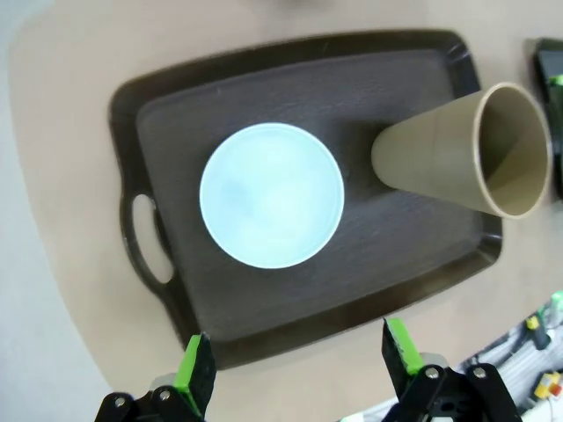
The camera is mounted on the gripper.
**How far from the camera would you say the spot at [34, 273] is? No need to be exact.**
about 25 centimeters

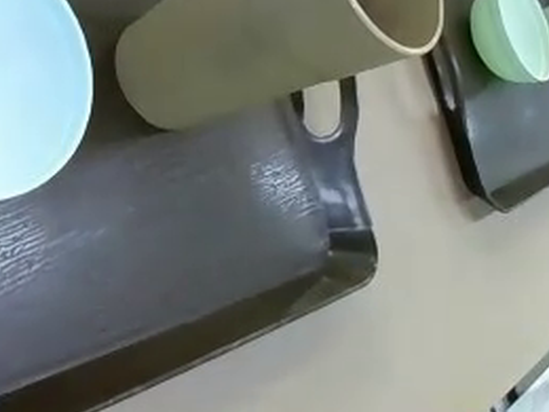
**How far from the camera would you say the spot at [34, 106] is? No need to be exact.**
about 34 centimeters

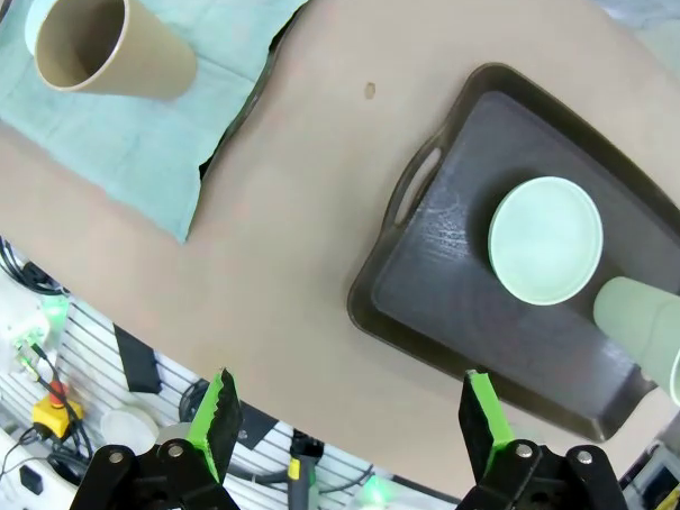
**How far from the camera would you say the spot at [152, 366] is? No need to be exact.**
about 59 centimeters

